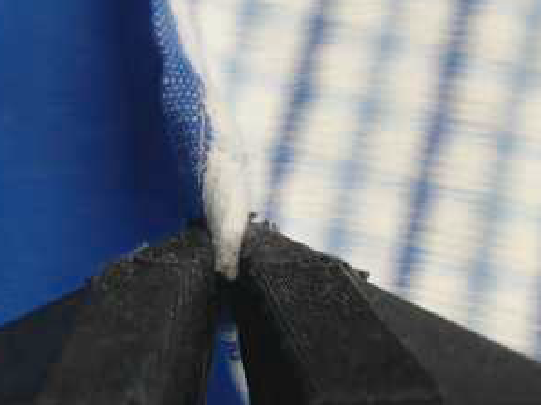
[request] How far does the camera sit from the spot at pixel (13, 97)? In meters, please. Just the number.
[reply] 0.219
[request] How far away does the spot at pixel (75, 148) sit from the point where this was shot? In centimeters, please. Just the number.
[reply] 21.8
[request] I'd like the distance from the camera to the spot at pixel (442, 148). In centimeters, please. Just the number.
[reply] 23.3
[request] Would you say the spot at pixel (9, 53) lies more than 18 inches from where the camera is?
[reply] no
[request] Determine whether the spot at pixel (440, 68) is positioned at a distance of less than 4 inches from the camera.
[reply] no
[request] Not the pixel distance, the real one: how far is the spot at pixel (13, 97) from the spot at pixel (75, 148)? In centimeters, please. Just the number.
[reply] 1.6
